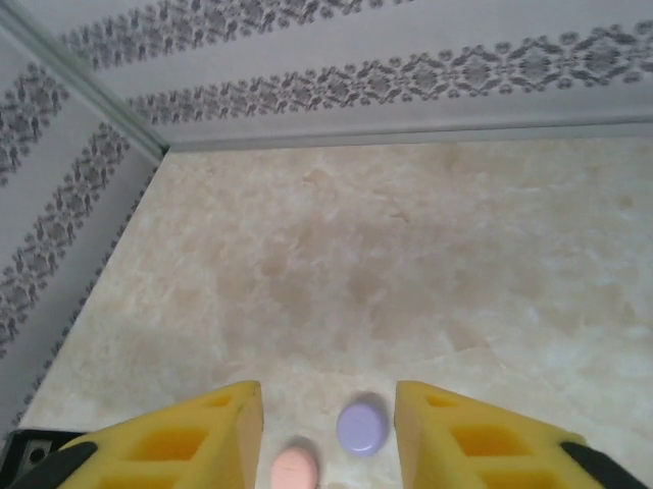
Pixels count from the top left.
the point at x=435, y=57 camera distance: 0.454 m
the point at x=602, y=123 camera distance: 0.440 m
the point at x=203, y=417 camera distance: 0.073 m
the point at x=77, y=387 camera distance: 0.587 m
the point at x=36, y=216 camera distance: 0.660 m
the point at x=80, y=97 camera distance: 0.699 m
